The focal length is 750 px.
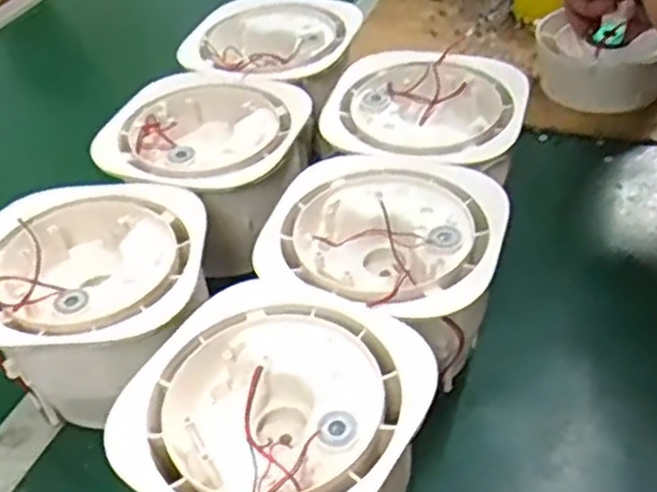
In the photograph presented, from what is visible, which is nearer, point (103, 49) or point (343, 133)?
point (343, 133)

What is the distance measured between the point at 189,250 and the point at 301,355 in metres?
0.12

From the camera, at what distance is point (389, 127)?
1.791 feet

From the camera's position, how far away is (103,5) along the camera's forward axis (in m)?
1.83

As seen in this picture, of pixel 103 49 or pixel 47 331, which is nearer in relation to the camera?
pixel 47 331

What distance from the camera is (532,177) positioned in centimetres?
65.0

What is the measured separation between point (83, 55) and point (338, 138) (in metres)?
1.55

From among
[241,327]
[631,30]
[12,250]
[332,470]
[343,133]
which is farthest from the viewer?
[631,30]

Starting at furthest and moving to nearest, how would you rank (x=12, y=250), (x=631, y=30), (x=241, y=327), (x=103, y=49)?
(x=103, y=49) > (x=631, y=30) > (x=12, y=250) > (x=241, y=327)

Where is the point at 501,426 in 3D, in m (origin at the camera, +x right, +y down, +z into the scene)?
(0.113, 0.118, 0.477)

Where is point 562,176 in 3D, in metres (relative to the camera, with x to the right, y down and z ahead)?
(0.202, -0.059, 0.650)

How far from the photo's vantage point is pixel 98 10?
182.9 centimetres

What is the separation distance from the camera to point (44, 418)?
1.560 ft

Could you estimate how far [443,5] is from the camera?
0.92 meters

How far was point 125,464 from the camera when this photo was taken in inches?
13.29

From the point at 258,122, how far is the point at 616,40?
381 millimetres

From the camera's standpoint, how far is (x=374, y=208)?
45.4cm

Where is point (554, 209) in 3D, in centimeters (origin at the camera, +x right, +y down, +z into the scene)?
(19.1, -3.0, 63.3)

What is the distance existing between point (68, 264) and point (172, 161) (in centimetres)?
9.9

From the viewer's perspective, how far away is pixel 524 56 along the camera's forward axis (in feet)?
2.61

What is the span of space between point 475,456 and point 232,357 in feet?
0.56

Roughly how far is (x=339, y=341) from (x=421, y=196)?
0.455 ft

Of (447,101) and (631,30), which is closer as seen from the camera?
(447,101)
